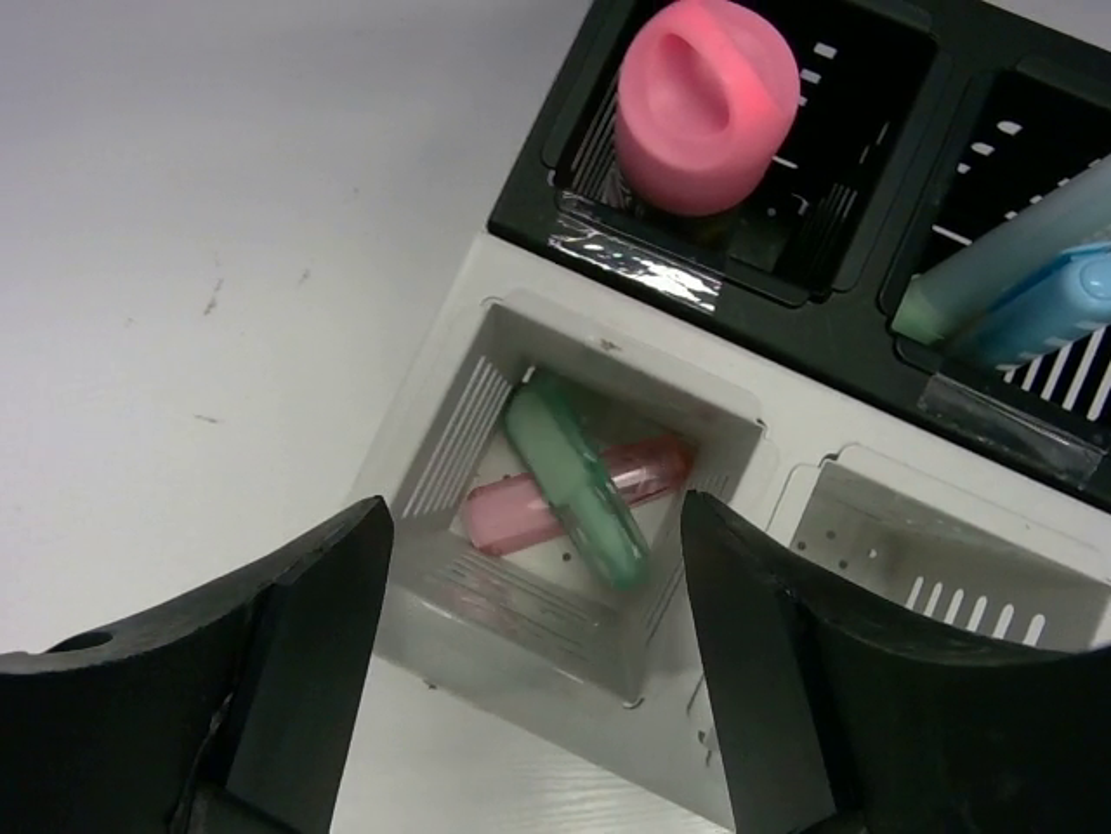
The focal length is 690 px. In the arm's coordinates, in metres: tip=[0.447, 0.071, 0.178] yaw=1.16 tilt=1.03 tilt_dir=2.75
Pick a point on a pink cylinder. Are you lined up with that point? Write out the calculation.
Pink cylinder: pixel (707, 86)
Where the gripper would land, going straight down: (556, 518)
Gap right in the picture ≈ 0.039 m
Gap up in the picture ≈ 0.091 m
Picture right, in the arm's axes = (cos(yaw), sin(yaw)) = (cos(1.16), sin(1.16)) = (0.399, 0.917)
Picture up, in the arm's axes = (-sin(yaw), cos(yaw)) = (-0.917, 0.399)
Move = gap right × picture right + gap up × picture up = 0.039 × (0.399, 0.917) + 0.091 × (-0.917, 0.399) = (-0.068, 0.072) m
Goal = tip + move = (0.447, 0.071) + (-0.068, 0.072) = (0.379, 0.143) m
Distance to move = √((-0.068)² + 0.072²) = 0.099 m
Lined up (within 0.02 m)? 0.099 ≥ 0.02, so no
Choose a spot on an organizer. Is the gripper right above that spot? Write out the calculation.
Organizer: pixel (934, 129)
Where the gripper would land, going straight down: (556, 518)
Gap right in the picture ≈ 0.100 m
Gap up in the picture ≈ 0.094 m
Picture right, in the arm's axes = (cos(yaw), sin(yaw)) = (cos(1.16), sin(1.16)) = (0.399, 0.917)
Picture up, in the arm's axes = (-sin(yaw), cos(yaw)) = (-0.917, 0.399)
Move = gap right × picture right + gap up × picture up = 0.100 × (0.399, 0.917) + 0.094 × (-0.917, 0.399) = (-0.046, 0.129) m
Goal = tip + move = (0.447, 0.071) + (-0.046, 0.129) = (0.401, 0.200) m
Distance to move = √((-0.046)² + 0.129²) = 0.137 m
Lined up (within 0.02 m)? 0.137 ≥ 0.02, so no
